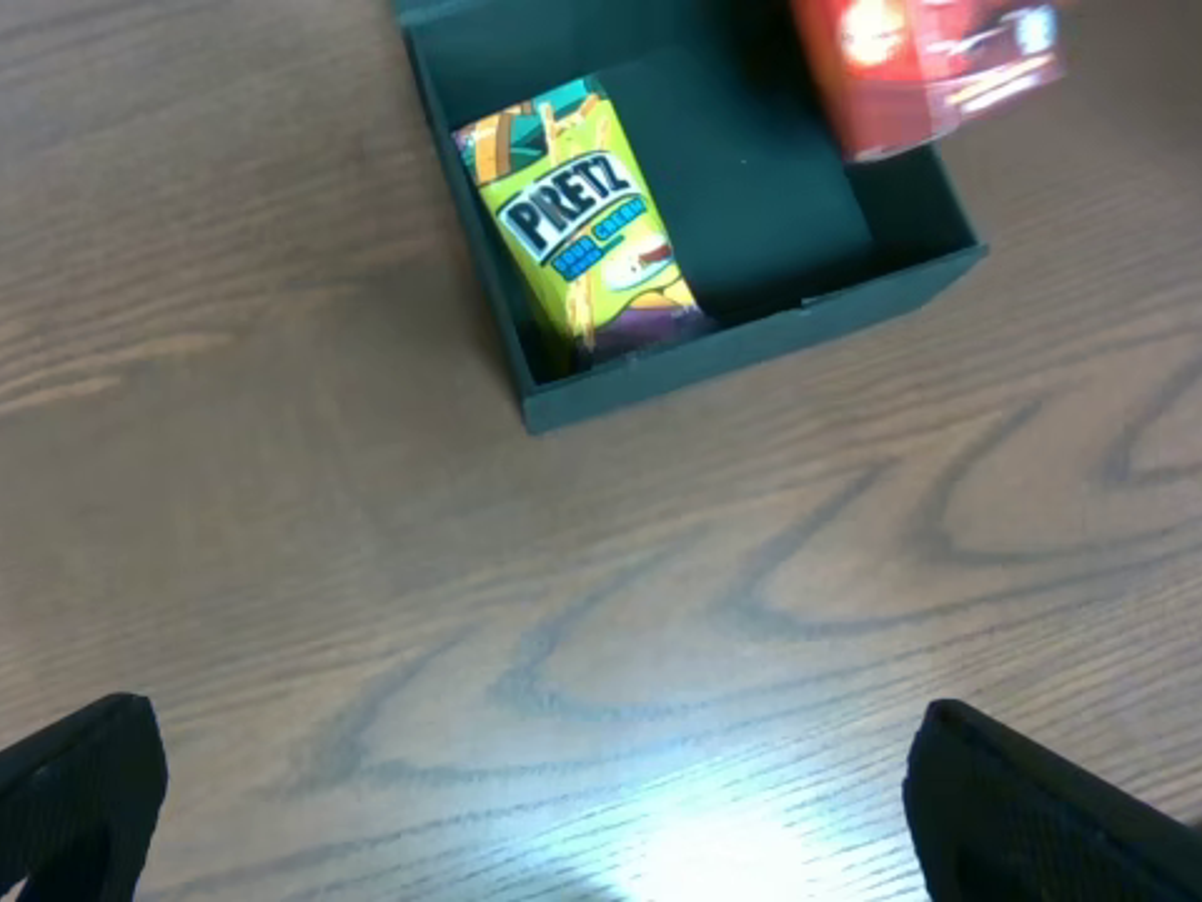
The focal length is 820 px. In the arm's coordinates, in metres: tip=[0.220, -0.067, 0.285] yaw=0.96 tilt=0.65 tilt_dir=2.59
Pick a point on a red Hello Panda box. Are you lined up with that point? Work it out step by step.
Red Hello Panda box: at (917, 61)
Going straight down, the gripper lands at: (549, 646)
Offset right in the image ~ 0.123 m
Offset up in the image ~ 0.195 m
Image right, in the arm's axes = (cos(yaw), sin(yaw)) = (cos(0.96), sin(0.96)) = (0.574, 0.819)
Image up, in the arm's axes = (-sin(yaw), cos(yaw)) = (-0.819, 0.574)
Move = offset right * image right + offset up * image up = 0.123 * (0.574, 0.819) + 0.195 * (-0.819, 0.574) = (-0.089, 0.213) m
Target = tip + move = (0.220, -0.067) + (-0.089, 0.213) = (0.131, 0.146) m
Distance to move = sqrt((-0.089)**2 + 0.213**2) = 0.231 m
Lined up (within 0.02 m)? 0.231 >= 0.02, so no
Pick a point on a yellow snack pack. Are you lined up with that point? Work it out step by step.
Yellow snack pack: at (547, 151)
Going straight down, the gripper lands at: (549, 646)
Offset right in the image ~ -0.002 m
Offset up in the image ~ 0.234 m
Image right, in the arm's axes = (cos(yaw), sin(yaw)) = (cos(0.96), sin(0.96)) = (0.574, 0.819)
Image up, in the arm's axes = (-sin(yaw), cos(yaw)) = (-0.819, 0.574)
Move = offset right * image right + offset up * image up = -0.002 * (0.574, 0.819) + 0.234 * (-0.819, 0.574) = (-0.193, 0.133) m
Target = tip + move = (0.220, -0.067) + (-0.193, 0.133) = (0.027, 0.066) m
Distance to move = sqrt((-0.193)**2 + 0.133**2) = 0.234 m
Lined up (within 0.02 m)? 0.234 >= 0.02, so no
